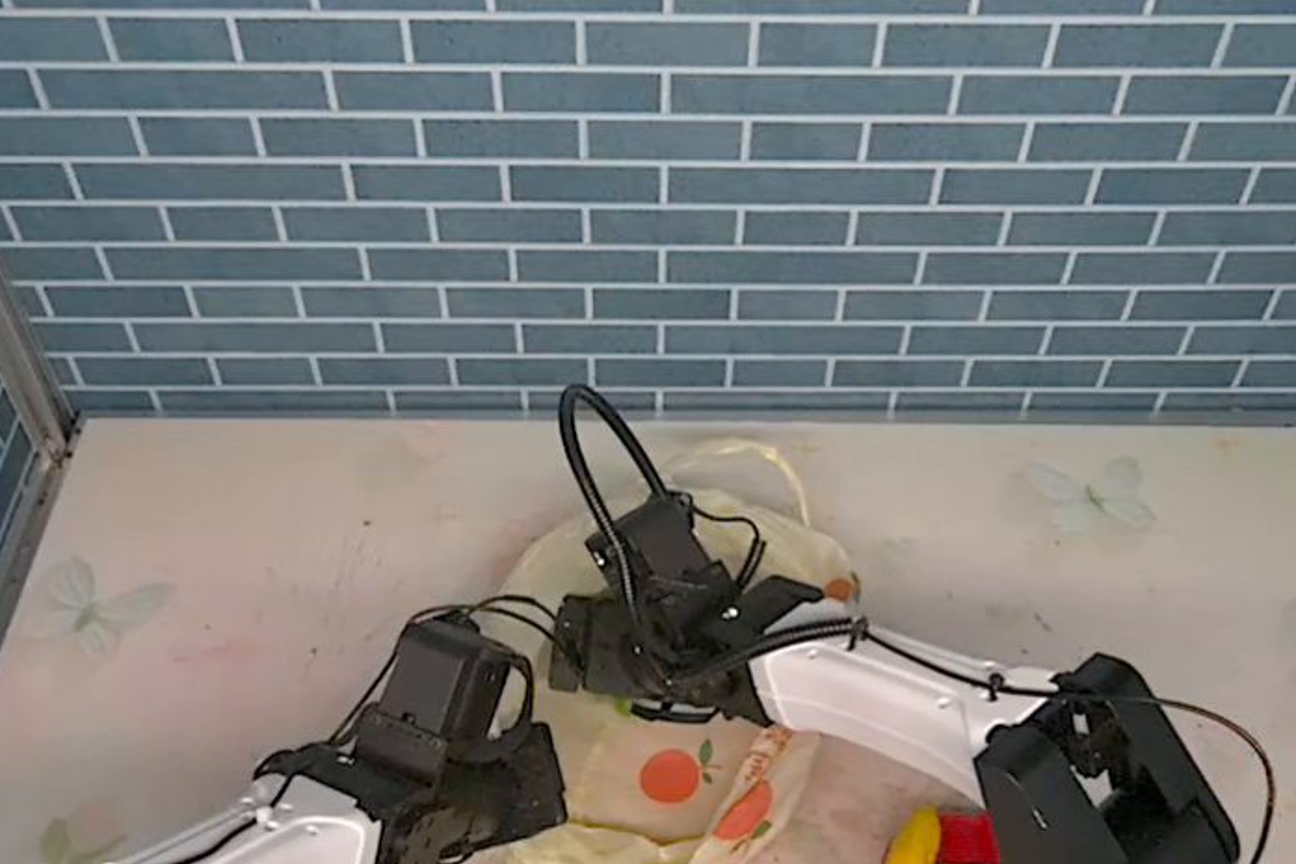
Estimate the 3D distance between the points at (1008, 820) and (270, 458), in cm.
82.0
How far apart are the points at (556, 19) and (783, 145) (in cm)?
19.8
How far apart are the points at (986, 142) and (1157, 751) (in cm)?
58.7
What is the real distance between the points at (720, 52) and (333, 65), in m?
0.283
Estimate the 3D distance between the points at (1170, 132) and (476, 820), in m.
0.736
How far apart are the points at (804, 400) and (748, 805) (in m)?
0.492
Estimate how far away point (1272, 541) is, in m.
1.180
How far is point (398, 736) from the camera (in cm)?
72.6
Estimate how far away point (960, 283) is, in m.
1.156
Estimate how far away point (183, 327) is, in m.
1.195
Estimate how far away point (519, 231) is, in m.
1.113
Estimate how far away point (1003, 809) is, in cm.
59.5
